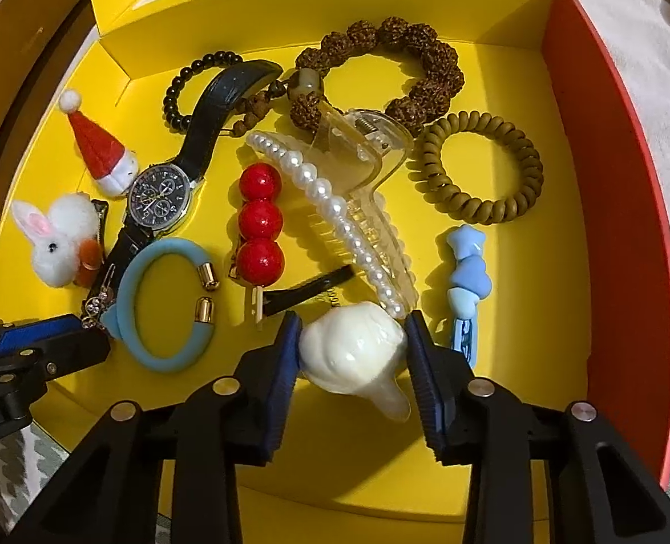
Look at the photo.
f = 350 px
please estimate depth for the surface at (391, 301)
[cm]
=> 11.9 centimeters
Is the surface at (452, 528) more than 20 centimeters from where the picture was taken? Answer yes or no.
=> no
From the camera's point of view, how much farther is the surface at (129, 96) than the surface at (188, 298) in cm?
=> 6.9 centimeters
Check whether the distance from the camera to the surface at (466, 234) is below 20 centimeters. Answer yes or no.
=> yes
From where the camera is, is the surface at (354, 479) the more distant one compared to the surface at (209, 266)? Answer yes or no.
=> no
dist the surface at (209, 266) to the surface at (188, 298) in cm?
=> 2.1 centimeters
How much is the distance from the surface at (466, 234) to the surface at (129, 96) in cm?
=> 27.1 centimeters
